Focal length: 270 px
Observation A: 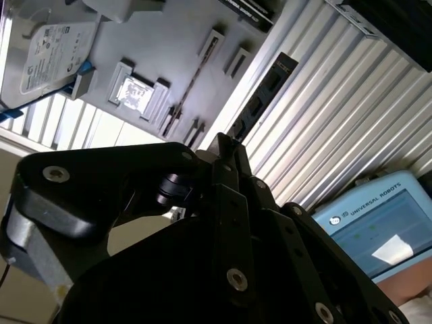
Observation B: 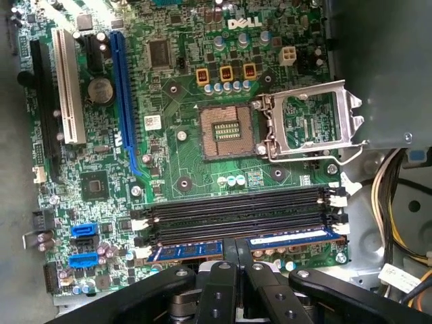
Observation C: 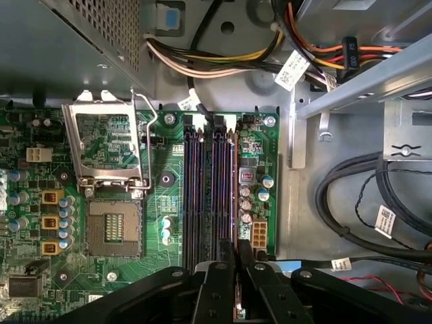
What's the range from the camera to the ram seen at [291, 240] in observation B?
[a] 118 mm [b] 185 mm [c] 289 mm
b
